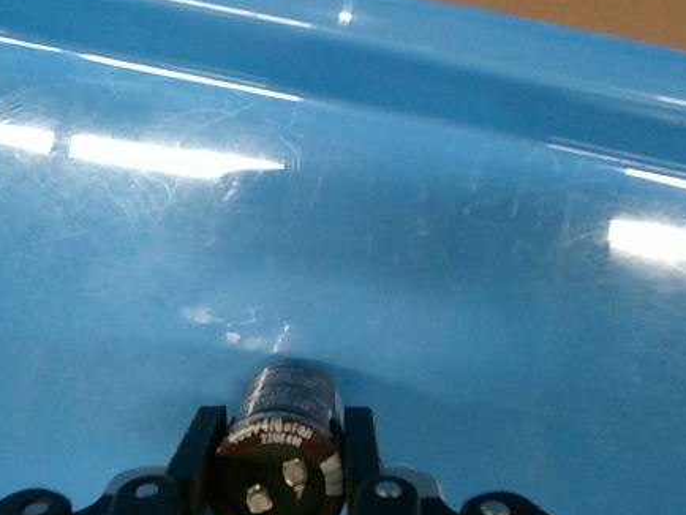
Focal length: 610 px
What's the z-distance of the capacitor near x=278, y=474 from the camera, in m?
0.135m
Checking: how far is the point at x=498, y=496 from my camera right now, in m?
0.115m
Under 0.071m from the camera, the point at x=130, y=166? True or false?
False
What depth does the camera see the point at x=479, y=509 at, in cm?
11.4cm
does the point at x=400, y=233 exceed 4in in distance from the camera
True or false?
True
